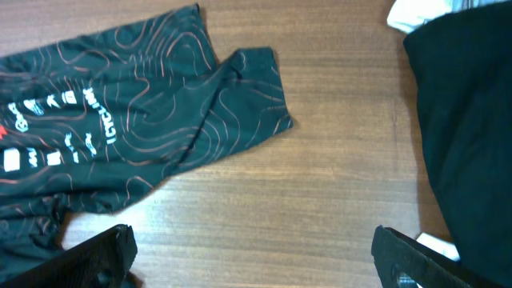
The answer for where the white cloth located at (413, 12) is vertically in the image relative to the black garment located at (126, 111) is up.
The black garment located at (126, 111) is out of line with the gripper, and to fix that it must be moved in the image to the right.
If the robot picked up the black garment located at (126, 111), it would carry it to the white cloth located at (413, 12) by moving it to the right in the frame.
